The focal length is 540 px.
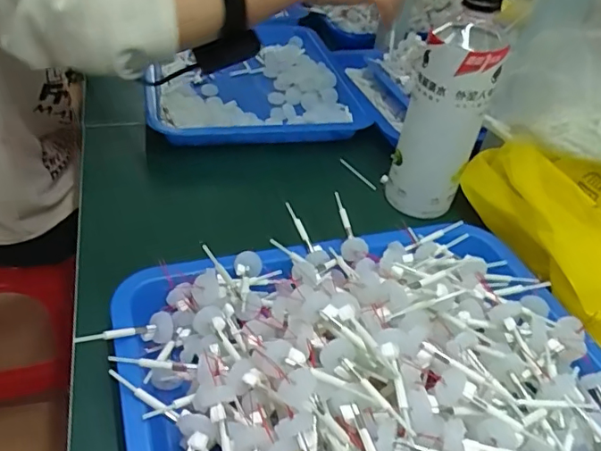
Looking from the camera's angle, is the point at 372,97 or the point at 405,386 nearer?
the point at 405,386

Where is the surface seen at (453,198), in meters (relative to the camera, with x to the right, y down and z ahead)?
(0.150, -0.027, 0.545)

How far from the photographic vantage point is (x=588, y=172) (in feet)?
1.555

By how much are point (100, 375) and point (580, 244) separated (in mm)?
365

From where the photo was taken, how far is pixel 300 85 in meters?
0.713

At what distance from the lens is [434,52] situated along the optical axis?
0.454 m

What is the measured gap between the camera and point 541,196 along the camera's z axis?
46.7 cm

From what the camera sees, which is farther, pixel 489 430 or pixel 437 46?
pixel 437 46

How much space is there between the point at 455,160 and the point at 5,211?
0.637 m

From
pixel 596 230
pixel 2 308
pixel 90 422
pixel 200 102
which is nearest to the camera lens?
pixel 90 422

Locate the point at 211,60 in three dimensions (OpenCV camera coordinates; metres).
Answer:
(-0.096, -0.177, 0.566)

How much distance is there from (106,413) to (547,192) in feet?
1.266

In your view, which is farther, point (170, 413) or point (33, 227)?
point (33, 227)

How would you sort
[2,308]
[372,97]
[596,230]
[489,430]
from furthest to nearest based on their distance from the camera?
[2,308], [372,97], [596,230], [489,430]

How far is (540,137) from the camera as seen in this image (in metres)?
0.505

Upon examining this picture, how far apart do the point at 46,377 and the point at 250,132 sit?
0.747m

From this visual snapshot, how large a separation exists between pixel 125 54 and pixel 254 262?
0.225 metres

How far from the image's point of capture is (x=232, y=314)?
1.240 ft

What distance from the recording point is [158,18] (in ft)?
1.542

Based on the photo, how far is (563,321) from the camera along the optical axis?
384mm

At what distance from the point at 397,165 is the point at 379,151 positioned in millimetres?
72

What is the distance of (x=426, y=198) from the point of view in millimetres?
533

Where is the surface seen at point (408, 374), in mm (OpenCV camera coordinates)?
(60, 84, 309)
